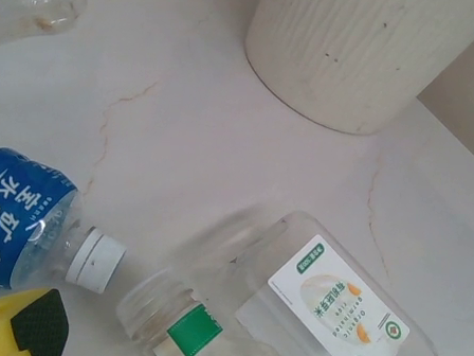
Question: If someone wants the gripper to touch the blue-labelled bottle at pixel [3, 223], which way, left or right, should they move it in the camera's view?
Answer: left

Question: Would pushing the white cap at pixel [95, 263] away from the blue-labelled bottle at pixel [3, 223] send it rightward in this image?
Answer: yes

